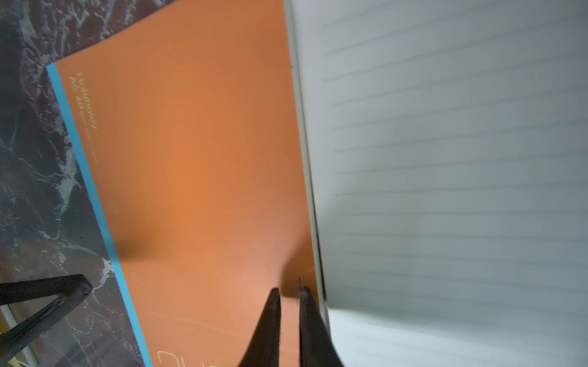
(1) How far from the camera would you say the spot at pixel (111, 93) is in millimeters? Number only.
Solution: 112
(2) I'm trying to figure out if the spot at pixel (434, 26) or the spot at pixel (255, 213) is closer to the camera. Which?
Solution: spot at pixel (434, 26)
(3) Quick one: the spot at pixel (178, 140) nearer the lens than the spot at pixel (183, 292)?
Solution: Yes
